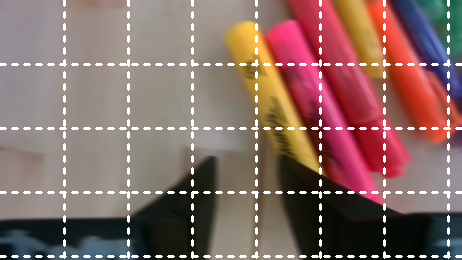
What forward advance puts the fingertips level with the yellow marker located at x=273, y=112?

12 millimeters

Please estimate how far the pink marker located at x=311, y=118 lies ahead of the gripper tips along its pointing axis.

11 millimeters

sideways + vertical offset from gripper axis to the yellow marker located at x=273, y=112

right: 10 millimeters, then up: 23 millimeters

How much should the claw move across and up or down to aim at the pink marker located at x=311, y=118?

right: 29 millimeters, then up: 20 millimeters

